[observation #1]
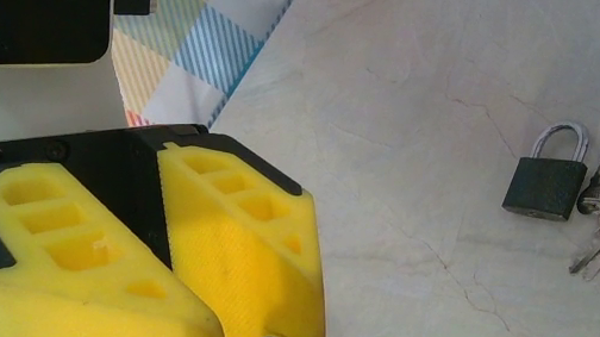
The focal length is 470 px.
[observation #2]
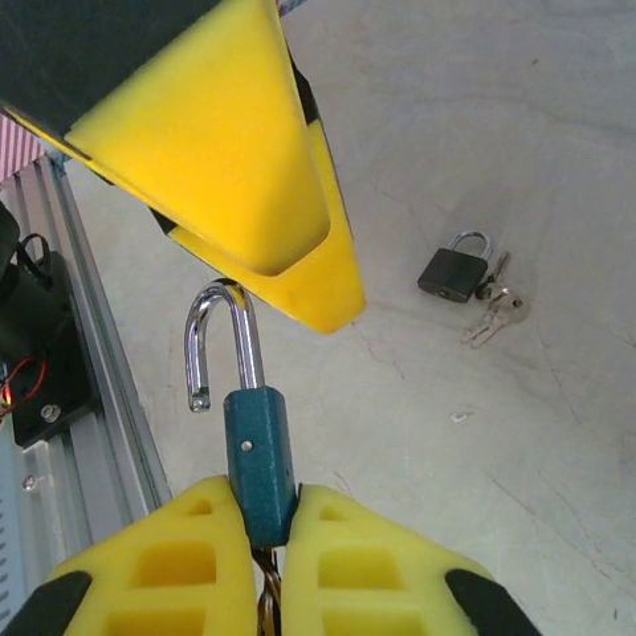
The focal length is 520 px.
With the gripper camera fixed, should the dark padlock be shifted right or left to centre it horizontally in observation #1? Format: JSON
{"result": "left"}

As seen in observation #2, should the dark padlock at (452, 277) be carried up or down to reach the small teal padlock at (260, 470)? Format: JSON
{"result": "down"}

